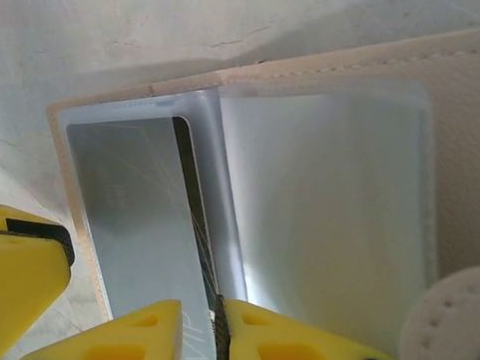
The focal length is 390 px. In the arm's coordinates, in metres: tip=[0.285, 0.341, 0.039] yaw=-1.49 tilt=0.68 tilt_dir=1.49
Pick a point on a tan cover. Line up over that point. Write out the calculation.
Tan cover: pixel (468, 70)
Spot straight below the gripper: (249, 276)
Offset right in the picture ≈ 0.040 m
Offset up in the picture ≈ 0.058 m
Picture right, in the arm's axes = (cos(yaw), sin(yaw)) = (cos(-1.49), sin(-1.49)) = (0.081, -0.997)
Picture up, in the arm's axes = (-sin(yaw), cos(yaw)) = (0.997, 0.081)
Move = offset right * picture right + offset up * picture up = 0.040 * (0.081, -0.997) + 0.058 * (0.997, 0.081) = (0.061, -0.035) m
New position = tip + move = (0.285, 0.341) + (0.061, -0.035) = (0.346, 0.306) m
Length of the move = sqrt(0.061^2 + (-0.035)^2) = 0.070 m
Lined up before moving (within 0.02 m)? 0.070 >= 0.02, so no
